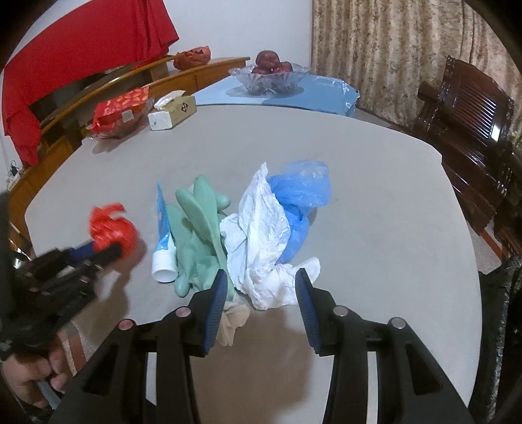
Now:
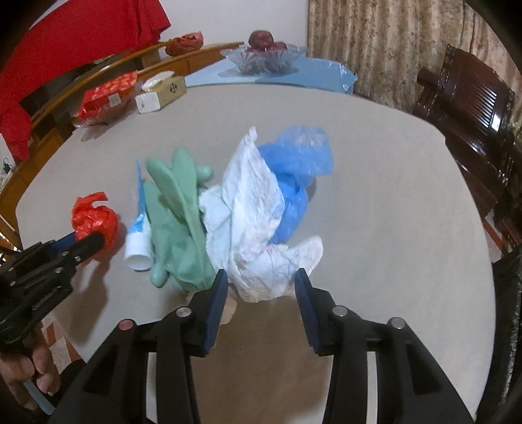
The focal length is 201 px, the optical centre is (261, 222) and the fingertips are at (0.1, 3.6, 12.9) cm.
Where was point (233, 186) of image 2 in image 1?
[248, 215]
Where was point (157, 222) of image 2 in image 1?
[181, 242]
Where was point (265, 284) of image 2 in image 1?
[273, 295]
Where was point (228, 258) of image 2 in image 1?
[244, 274]
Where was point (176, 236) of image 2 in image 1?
[200, 254]
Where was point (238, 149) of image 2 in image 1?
[252, 183]
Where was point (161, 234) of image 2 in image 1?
[186, 252]
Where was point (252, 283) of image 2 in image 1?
[263, 294]
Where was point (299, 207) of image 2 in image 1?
[301, 232]
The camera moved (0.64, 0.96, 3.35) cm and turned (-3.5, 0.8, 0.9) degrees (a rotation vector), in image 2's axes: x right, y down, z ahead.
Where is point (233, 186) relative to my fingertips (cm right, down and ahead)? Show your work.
In image 1: (248, 215)
Lens distortion: small
Corrected for the turn = (248, 215) rotated by (3.5, -0.8, -0.9) degrees = (245, 203)
Disparity in y = 203 - 186 = 17 px
Pixels from centre = 203 - 222 = -19 px
Depth = (focal length * move down - pixels from centre * move ahead) / disparity = (201 * 0.96 - (-19) * 3.35) / 17 = (192.96 - (-63.65)) / 17 = 256.61 / 17 = 15.1 cm
Right of the camera = (x - centre x) * depth / focal length = (233 - 261) * 15.1 / 201 = -2.1 cm
Down from the camera = (y - centre y) * depth / focal length = (186 - 222) * 15.1 / 201 = -2.7 cm
From the fingertips = (right, down, depth) - fingertips = (-2.1, -2.7, 15.1) - (0.1, 3.6, 12.9) = (-2.2, -6.3, 2.2) cm
Is that point where the fingertips would close? no
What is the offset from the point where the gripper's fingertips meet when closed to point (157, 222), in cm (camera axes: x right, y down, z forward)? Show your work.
In image 1: (181, 242)
Lens distortion: too large to triangulate
Depth by eye ≈ 14.8 cm
Right of the camera ≈ -8.5 cm
Down from the camera ≈ 0.0 cm
From the fingertips = (right, down, depth) - fingertips = (-8.5, 0.0, 14.8) - (0.1, 3.6, 12.9) = (-8.6, -3.6, 1.9) cm
Is that point where the fingertips would close? no
